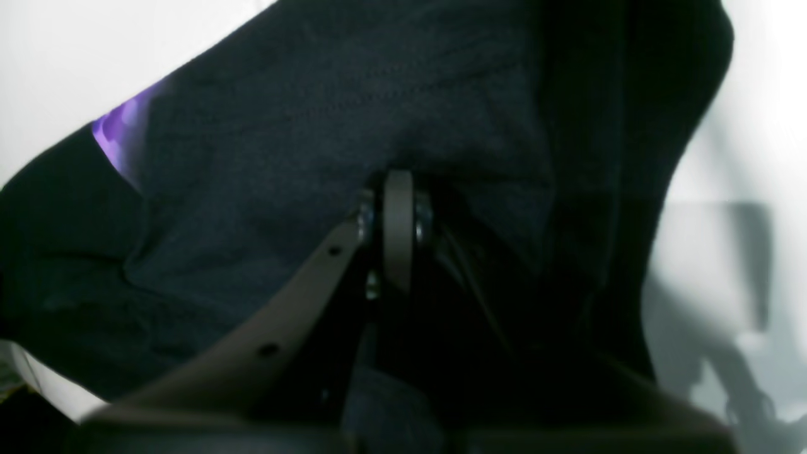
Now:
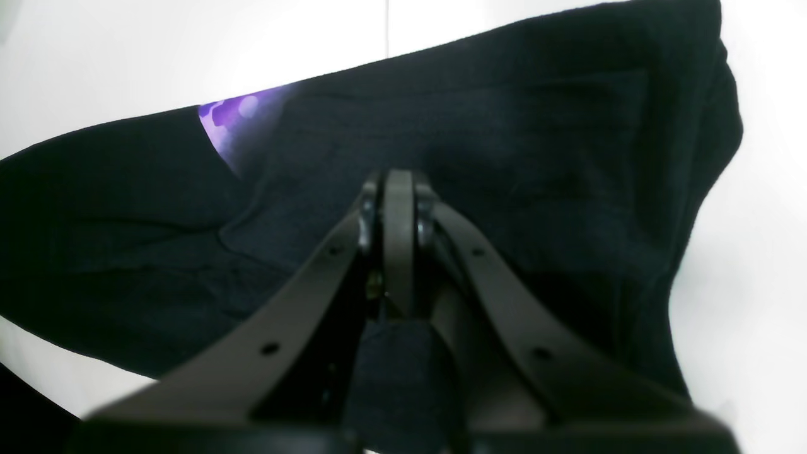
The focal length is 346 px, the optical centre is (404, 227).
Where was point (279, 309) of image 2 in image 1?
on the gripper
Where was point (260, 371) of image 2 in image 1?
on the gripper
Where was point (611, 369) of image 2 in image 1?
on the gripper
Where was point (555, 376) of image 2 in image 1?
on the gripper
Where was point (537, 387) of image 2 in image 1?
on the gripper
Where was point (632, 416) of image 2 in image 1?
on the gripper
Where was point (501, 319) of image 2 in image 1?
on the gripper
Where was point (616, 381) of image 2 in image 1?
on the gripper
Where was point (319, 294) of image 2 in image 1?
on the gripper
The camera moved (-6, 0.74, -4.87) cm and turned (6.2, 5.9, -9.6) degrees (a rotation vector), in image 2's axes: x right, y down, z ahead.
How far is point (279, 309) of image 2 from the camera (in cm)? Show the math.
Same point in image 1: it moves with the camera, so can't triangulate
Depth ≈ 6.7 cm
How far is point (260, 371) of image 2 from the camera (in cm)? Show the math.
Same point in image 1: it moves with the camera, so can't triangulate
Depth ≈ 5.3 cm
